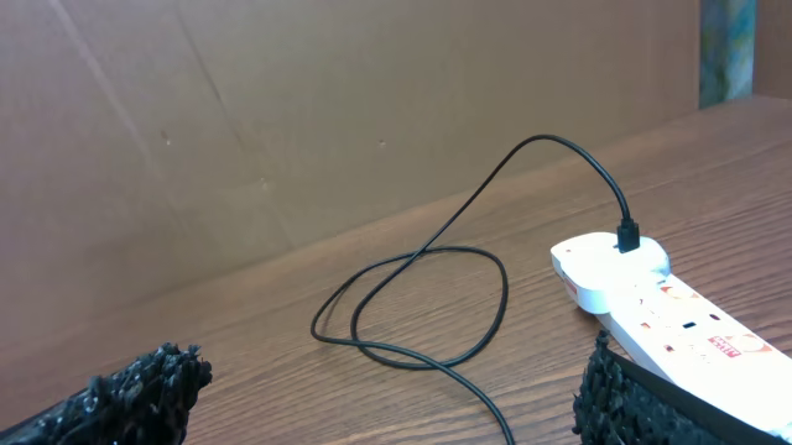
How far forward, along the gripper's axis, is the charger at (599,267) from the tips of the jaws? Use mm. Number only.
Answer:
185
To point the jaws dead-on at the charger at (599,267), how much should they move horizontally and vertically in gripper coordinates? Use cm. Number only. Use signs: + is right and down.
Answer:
[15, 8]
